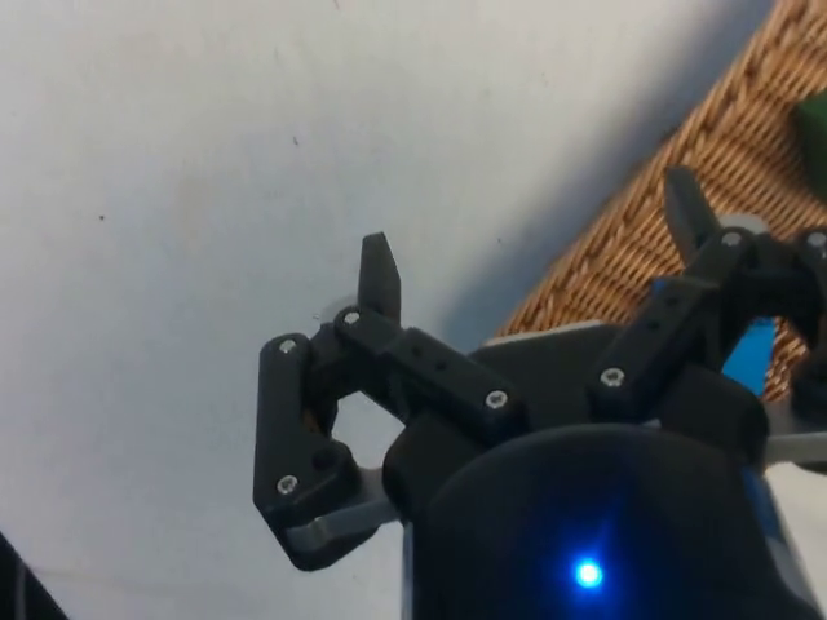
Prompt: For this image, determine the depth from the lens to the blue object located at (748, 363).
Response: ~406 millimetres

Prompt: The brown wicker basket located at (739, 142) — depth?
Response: ~394 millimetres

